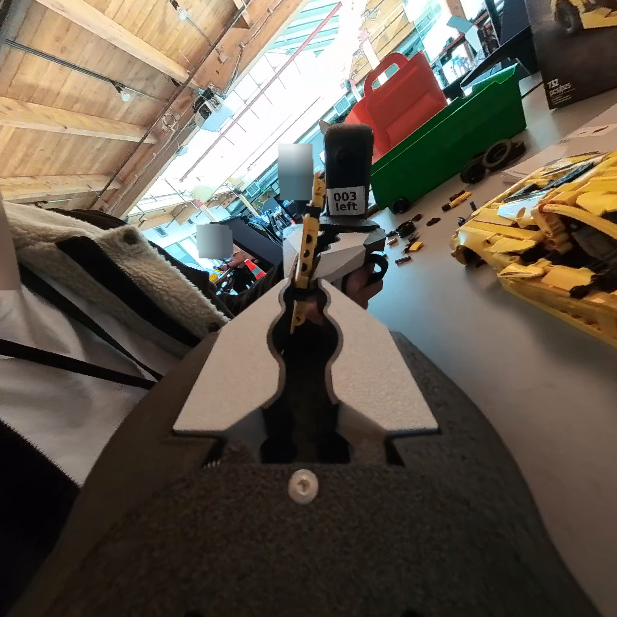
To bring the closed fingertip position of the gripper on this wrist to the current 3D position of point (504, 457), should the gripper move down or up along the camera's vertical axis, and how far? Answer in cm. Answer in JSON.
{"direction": "down", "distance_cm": 4.8}

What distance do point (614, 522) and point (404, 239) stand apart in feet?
1.340

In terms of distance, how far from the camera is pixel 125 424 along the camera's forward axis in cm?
6.5

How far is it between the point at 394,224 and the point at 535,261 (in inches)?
14.89

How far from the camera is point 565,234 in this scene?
0.169 metres

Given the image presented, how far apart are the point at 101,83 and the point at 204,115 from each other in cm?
128.9

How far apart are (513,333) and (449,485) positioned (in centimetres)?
18.1

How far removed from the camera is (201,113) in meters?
4.106

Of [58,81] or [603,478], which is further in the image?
[58,81]

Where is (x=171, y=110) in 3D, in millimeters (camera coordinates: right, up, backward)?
(-2272, 3281, -4280)

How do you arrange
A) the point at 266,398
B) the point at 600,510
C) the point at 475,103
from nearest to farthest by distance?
1. the point at 266,398
2. the point at 600,510
3. the point at 475,103

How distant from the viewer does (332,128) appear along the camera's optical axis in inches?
9.04

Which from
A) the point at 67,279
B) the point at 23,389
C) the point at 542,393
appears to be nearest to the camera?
the point at 542,393

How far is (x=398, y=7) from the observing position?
452.2 centimetres

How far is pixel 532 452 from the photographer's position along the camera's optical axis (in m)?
0.131

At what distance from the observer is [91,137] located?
386.8 centimetres

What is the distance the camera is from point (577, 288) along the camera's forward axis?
0.424 feet

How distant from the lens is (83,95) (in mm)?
3303

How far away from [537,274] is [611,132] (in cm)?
29.1

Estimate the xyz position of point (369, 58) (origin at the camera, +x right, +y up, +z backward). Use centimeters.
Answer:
(117.2, 477.8, -495.7)

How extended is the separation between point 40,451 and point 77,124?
4.894 m

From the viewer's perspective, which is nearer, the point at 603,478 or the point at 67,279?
the point at 603,478

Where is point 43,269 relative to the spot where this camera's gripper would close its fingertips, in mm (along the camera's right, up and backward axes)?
(-244, 21, -87)

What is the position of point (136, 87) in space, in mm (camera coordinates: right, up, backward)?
(-2479, 3185, -3737)

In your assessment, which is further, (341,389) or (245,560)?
(341,389)

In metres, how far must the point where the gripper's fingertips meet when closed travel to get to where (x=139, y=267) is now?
0.221

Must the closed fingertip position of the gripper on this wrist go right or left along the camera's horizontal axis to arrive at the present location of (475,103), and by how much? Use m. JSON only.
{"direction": "right", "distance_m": 0.296}
